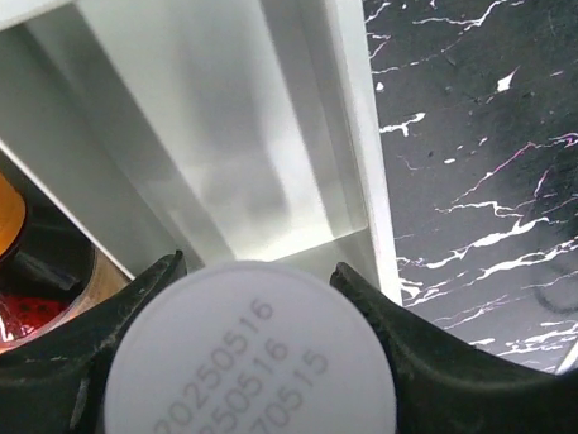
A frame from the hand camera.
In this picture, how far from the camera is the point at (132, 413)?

~2.6 inches

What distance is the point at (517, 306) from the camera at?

~12.2 inches

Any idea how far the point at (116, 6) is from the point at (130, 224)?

~2.5 inches

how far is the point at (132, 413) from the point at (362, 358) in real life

~1.3 inches

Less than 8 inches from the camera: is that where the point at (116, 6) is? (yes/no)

Yes

